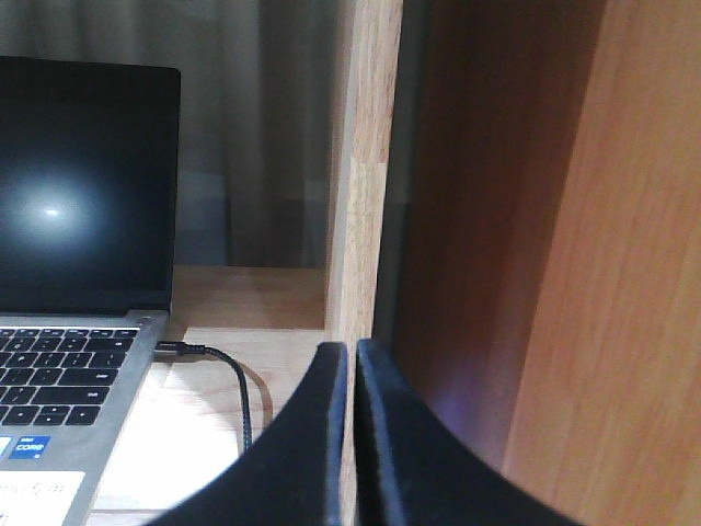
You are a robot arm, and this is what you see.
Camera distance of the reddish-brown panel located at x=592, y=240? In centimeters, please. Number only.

32

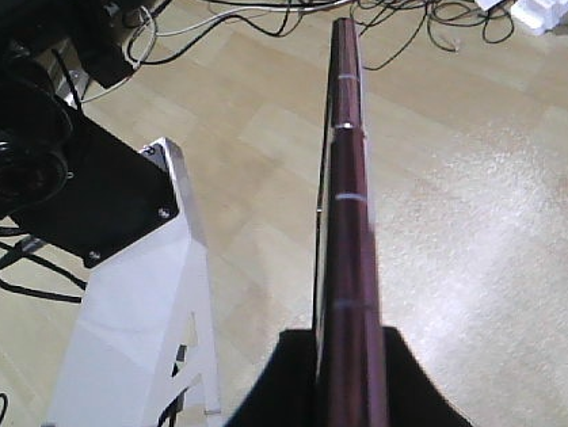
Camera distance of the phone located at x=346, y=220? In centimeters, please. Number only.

12

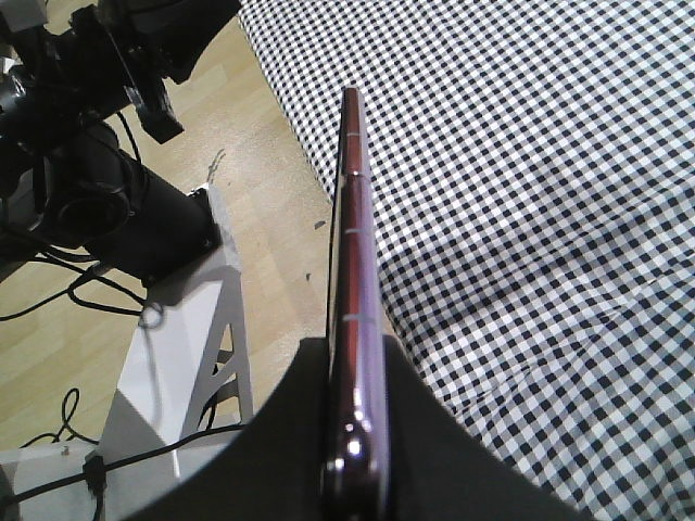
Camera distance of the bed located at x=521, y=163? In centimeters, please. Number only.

74

